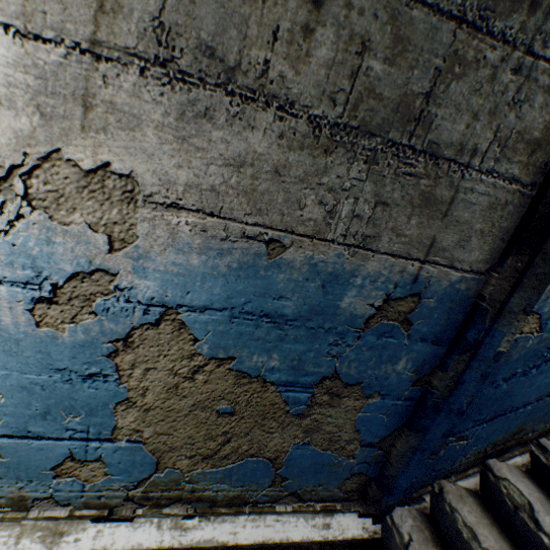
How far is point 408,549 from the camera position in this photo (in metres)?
1.65

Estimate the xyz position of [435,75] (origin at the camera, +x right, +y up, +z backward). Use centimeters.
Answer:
(46, 57, -95)

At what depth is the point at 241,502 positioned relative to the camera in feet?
5.30

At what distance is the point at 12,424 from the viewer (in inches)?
46.0

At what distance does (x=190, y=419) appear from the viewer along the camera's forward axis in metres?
1.32

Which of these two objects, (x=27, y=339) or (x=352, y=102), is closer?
(x=352, y=102)

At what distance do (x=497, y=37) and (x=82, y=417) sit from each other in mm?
1839

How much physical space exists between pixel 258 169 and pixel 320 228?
0.92 feet

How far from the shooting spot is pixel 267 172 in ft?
3.19

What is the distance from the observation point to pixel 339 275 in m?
1.17

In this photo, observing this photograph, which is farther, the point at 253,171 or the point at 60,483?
the point at 60,483

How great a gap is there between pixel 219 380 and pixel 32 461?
81 centimetres

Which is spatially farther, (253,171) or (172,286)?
(172,286)

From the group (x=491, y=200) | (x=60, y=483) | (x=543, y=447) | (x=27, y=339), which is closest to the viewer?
(x=27, y=339)

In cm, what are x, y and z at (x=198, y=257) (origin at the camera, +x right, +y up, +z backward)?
(-25, 6, -104)

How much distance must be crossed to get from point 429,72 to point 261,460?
64.3 inches

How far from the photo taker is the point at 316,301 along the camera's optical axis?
3.93ft

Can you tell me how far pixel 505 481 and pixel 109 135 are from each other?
2.41 metres

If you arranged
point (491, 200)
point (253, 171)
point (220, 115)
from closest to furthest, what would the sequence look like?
point (220, 115)
point (253, 171)
point (491, 200)

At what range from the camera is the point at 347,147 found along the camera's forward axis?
0.99 m

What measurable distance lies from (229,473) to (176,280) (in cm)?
102

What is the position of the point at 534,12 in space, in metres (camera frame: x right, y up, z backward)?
(0.71, 0.72, -0.90)

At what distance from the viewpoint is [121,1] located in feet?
2.45
